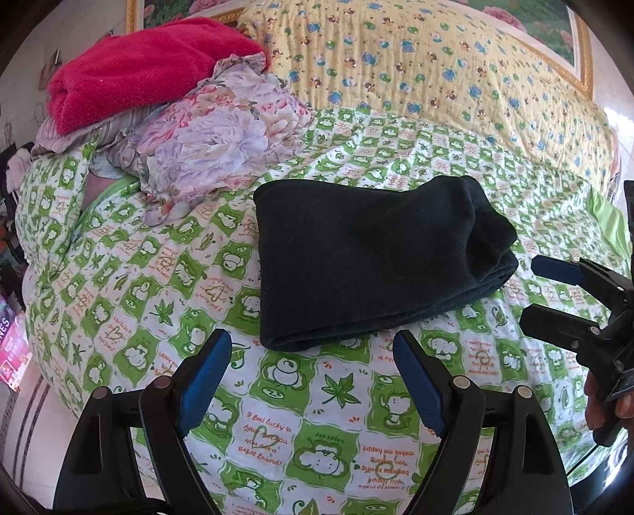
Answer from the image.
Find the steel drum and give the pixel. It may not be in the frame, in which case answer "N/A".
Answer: N/A
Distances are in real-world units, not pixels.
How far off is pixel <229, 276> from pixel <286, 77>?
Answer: Just about 0.542 m.
